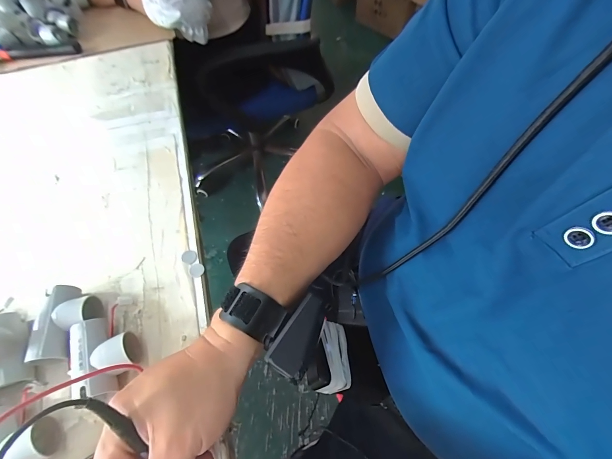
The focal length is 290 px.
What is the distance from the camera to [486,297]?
0.20 metres

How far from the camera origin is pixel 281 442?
2.864 ft

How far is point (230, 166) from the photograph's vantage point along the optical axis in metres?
1.34

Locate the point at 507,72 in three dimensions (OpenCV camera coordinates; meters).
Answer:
(0.118, -0.092, 0.171)

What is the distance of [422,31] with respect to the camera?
0.733 ft

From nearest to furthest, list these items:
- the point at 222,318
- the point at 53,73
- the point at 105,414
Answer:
the point at 105,414 → the point at 222,318 → the point at 53,73

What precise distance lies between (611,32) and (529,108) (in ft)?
0.13

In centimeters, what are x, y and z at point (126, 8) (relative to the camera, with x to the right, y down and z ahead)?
(-42.0, -51.9, 68.8)

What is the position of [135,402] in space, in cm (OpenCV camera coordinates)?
(-12.0, 12.1, 20.6)

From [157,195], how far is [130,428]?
0.29 meters

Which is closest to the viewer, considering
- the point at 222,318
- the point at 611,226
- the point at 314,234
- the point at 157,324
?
the point at 611,226

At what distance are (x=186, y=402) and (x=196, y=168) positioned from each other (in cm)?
140.2

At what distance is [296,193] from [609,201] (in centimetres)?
20.3

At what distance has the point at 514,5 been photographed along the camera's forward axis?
0.16 metres

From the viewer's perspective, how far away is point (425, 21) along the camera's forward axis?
22.0 centimetres

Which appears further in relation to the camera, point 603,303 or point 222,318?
point 222,318

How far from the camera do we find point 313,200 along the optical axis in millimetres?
270

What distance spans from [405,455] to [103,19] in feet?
3.38

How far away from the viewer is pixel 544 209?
0.16 metres

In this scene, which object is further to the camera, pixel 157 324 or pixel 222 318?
pixel 157 324

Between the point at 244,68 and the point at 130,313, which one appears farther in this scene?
the point at 244,68

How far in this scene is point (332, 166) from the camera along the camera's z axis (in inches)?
10.83

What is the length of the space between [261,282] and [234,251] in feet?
1.32
